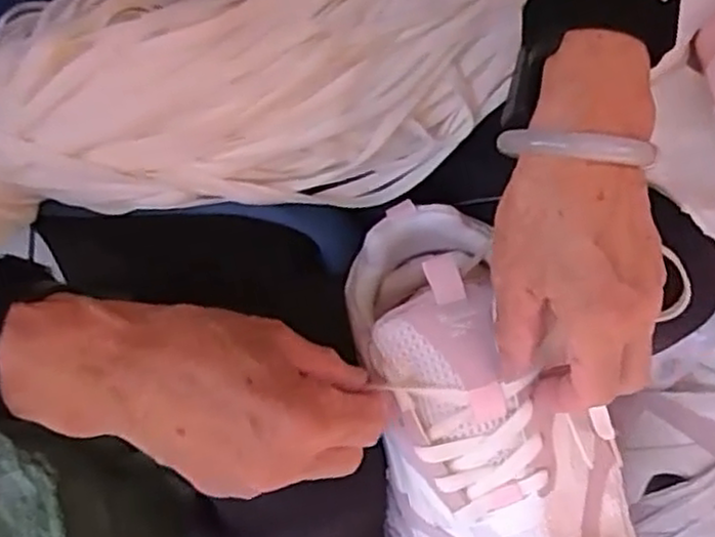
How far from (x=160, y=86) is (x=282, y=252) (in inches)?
5.01

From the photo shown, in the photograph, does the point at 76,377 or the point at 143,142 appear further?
the point at 143,142

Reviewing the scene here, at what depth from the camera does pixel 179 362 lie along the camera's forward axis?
0.284 metres

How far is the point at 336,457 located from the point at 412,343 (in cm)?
6.6

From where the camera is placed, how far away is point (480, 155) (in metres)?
0.398

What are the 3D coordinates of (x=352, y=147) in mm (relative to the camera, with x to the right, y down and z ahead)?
(-1, -64, 393)

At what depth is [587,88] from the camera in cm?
27.6

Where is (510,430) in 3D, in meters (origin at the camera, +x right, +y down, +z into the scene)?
(0.074, 0.078, 0.346)

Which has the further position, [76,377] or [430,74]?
[430,74]

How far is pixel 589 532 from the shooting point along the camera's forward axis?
357 millimetres

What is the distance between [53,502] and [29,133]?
288mm

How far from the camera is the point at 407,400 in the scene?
0.355m

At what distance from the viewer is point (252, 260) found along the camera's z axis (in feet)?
1.416

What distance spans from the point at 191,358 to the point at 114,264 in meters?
0.135

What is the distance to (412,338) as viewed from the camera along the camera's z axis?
348mm

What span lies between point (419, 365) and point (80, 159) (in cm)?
18.0

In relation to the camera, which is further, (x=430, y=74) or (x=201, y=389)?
(x=430, y=74)

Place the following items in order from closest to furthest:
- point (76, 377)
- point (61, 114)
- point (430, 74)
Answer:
point (76, 377), point (61, 114), point (430, 74)

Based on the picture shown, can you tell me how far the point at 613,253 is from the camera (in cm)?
28.5

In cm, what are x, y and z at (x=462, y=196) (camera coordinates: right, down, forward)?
(5.9, -4.0, 40.3)

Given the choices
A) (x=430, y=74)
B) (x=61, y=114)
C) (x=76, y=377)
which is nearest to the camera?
(x=76, y=377)

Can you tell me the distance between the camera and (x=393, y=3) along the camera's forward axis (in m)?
0.380

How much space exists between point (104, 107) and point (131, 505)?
0.330m
